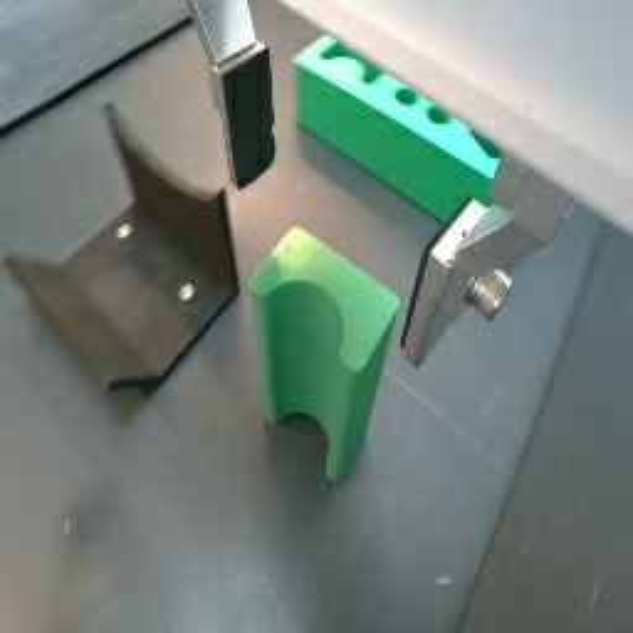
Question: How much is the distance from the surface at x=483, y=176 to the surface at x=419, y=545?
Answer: 0.202 metres

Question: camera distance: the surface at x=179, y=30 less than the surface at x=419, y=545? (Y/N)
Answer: N

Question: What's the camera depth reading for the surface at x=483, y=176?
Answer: 0.289 metres

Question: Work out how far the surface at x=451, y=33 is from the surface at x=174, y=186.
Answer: 0.232 metres

